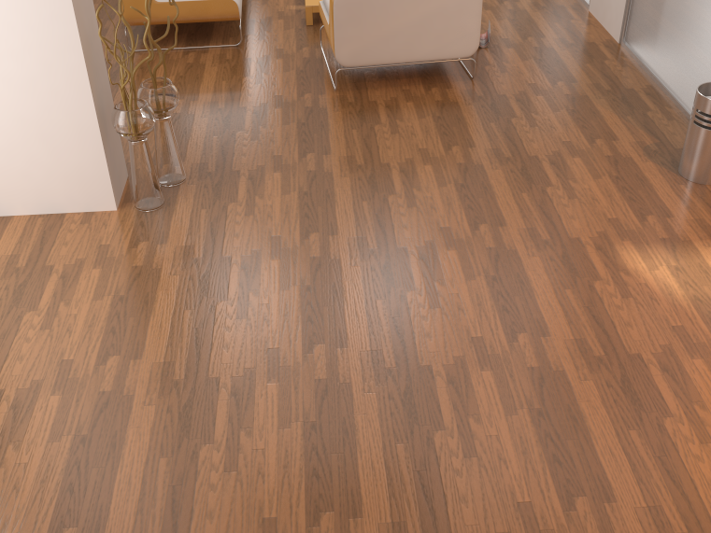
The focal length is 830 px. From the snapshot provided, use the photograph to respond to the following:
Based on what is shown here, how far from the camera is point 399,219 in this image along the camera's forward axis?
3.98 m

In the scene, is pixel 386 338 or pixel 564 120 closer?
pixel 386 338

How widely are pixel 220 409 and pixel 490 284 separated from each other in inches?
50.6

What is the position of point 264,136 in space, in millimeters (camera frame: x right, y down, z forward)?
(-519, -744, 4726)

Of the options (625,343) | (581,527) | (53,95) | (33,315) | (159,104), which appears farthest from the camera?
(159,104)

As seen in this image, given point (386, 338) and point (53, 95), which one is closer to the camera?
point (386, 338)

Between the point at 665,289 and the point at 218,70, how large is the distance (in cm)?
333

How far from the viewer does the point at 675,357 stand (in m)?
3.16

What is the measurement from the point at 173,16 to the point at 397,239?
2.87m

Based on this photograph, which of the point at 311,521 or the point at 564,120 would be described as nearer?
the point at 311,521

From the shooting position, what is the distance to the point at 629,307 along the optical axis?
134 inches

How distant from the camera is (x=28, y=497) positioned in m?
2.67

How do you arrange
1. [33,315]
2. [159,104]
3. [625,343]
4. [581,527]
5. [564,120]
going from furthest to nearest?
[564,120], [159,104], [33,315], [625,343], [581,527]

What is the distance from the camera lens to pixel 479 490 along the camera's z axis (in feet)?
8.75

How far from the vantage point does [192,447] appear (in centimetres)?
283

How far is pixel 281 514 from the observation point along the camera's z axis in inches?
102

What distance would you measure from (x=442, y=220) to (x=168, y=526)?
6.56 ft

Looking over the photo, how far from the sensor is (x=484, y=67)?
5.48 metres

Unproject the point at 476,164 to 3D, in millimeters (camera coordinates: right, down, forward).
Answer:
(640, -542, 4409)

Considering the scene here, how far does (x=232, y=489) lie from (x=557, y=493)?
41.0 inches

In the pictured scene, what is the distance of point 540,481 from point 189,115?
3.22m

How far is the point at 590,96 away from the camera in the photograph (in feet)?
16.7

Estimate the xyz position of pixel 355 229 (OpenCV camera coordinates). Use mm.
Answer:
(0, -177, 3922)
